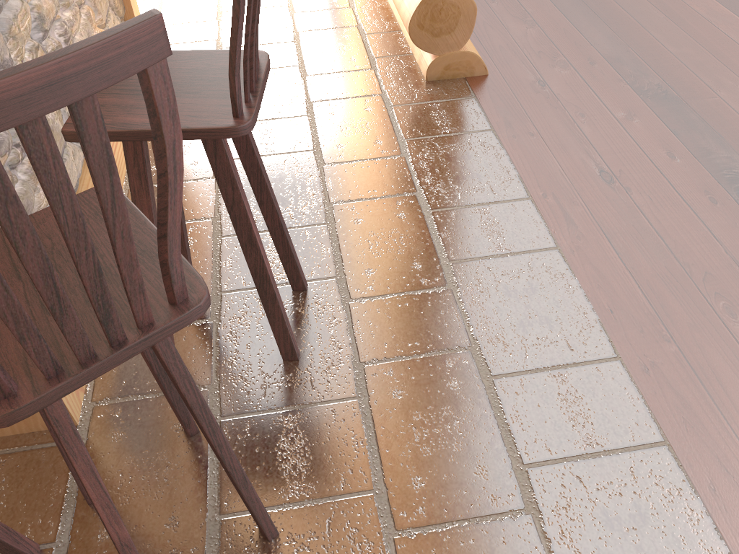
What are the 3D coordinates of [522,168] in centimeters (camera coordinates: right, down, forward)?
(65, -46, 271)

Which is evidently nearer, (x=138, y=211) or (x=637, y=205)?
(x=138, y=211)

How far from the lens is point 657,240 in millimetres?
2363

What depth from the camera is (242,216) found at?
1658mm

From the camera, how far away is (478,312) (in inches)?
84.1

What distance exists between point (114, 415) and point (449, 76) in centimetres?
230

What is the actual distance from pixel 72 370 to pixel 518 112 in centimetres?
254

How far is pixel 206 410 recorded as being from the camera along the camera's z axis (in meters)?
1.27

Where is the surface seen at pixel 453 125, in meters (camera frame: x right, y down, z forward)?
(0.39, -0.70, 2.96)

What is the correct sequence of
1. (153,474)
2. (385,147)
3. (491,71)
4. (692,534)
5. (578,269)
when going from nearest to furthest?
1. (692,534)
2. (153,474)
3. (578,269)
4. (385,147)
5. (491,71)

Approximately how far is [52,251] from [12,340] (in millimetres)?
203

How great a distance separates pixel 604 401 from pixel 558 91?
1.82 m

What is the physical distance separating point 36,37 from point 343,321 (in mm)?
1405

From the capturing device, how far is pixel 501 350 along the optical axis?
2018 millimetres

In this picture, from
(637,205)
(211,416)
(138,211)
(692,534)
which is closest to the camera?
(138,211)

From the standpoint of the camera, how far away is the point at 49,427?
1.39m

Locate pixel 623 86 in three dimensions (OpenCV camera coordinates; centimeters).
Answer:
(126, -95, 317)

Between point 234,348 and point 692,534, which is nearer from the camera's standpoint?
point 692,534

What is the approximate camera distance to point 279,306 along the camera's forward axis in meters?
1.87

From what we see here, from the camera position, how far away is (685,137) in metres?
2.84

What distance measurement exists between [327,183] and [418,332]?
88 cm

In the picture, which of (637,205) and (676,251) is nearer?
(676,251)

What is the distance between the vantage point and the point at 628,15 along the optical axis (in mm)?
3754
